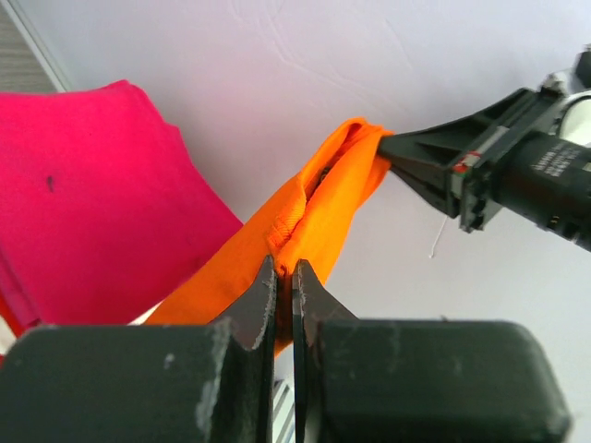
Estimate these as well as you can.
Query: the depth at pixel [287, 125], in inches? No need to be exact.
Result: About 17 in.
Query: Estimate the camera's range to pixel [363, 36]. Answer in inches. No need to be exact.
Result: About 14 in.
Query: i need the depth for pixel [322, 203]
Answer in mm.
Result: About 177 mm.
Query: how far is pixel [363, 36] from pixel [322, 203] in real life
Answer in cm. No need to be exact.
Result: About 27 cm.
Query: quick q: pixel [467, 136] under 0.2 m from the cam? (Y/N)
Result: N.
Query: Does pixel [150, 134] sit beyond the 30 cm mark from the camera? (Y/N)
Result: Y.
